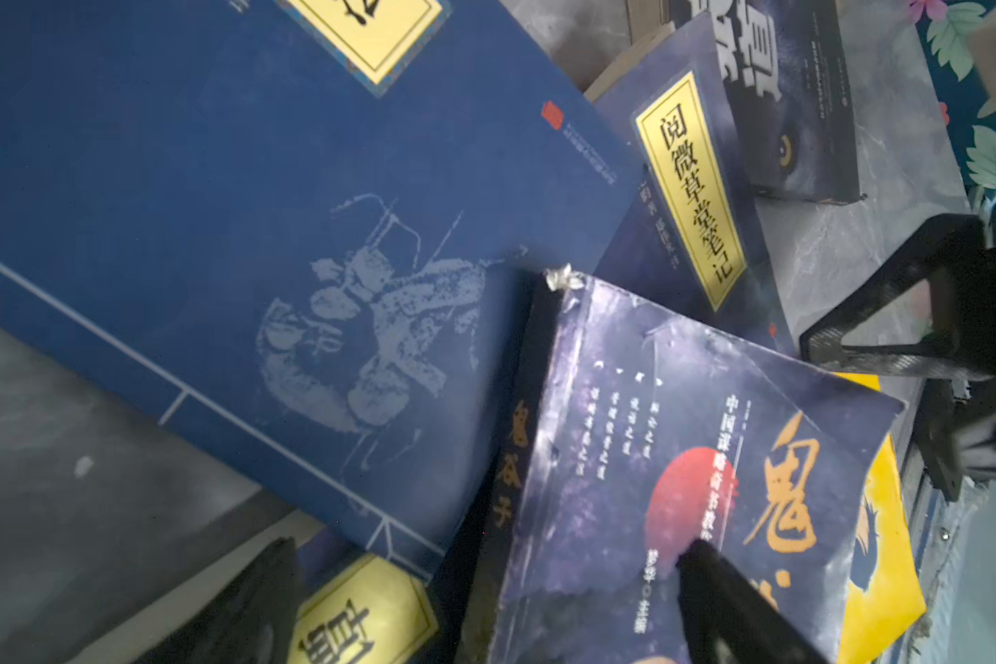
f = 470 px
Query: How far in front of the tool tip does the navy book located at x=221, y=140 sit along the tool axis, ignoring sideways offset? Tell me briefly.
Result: Roughly 41 millimetres ahead of the tips.
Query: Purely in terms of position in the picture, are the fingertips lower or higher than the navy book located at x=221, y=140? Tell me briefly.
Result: The fingertips are lower in the picture.
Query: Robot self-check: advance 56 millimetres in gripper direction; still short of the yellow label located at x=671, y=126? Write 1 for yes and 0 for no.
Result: 1
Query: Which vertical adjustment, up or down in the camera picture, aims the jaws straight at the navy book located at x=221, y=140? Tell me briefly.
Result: Up from the camera's view.
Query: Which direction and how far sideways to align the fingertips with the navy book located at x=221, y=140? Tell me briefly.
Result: 59 millimetres left or so.
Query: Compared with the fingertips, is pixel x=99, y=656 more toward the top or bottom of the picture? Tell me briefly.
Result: Pixel x=99, y=656 is closer to the bottom edge than the fingertips.
